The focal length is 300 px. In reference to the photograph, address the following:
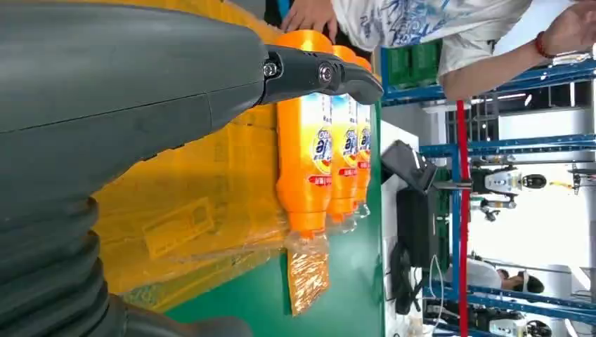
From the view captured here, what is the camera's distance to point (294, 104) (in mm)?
379

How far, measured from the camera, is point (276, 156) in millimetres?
415
